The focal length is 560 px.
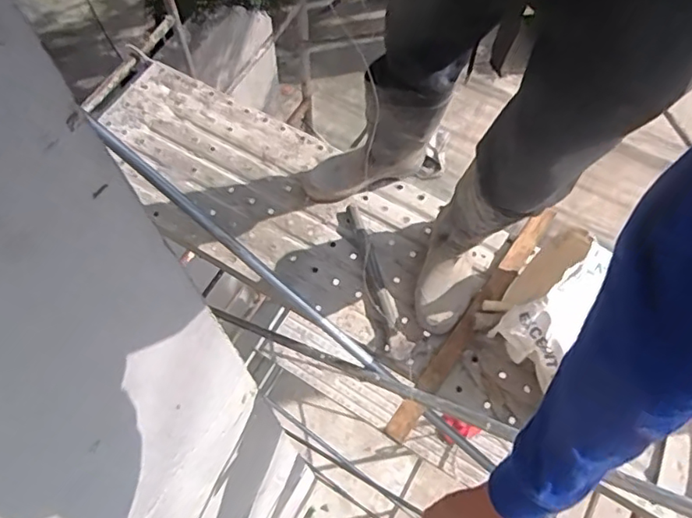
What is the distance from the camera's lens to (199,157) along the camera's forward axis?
1.272 m

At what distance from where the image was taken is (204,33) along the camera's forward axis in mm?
2579

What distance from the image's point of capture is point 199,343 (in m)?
0.730

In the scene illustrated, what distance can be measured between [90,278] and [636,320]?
0.393 meters

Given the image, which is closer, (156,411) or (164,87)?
(156,411)

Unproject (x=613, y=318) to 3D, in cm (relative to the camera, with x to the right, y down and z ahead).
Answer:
(17.3, 3.9, 37.9)

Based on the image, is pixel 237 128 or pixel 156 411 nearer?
pixel 156 411

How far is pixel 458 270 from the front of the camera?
1109mm

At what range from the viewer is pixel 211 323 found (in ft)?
2.400

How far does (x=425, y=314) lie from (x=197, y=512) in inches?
25.98

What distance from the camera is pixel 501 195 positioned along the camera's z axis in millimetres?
723

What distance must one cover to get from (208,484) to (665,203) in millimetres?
1099

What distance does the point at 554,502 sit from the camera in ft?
1.363

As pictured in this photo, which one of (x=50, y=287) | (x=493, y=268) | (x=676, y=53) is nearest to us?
(x=50, y=287)

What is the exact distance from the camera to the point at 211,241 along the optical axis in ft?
3.791

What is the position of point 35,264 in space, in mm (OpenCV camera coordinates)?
(-215, 4, 374)

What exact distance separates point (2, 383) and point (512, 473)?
39.6 cm

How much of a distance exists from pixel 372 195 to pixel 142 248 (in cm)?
79.1

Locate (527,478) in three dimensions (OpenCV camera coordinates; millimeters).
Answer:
(133, 162, 423)

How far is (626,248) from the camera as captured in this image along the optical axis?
1.218ft

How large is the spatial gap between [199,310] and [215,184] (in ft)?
2.014

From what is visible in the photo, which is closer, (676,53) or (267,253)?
(676,53)

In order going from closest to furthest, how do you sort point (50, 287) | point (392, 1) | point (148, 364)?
1. point (50, 287)
2. point (148, 364)
3. point (392, 1)
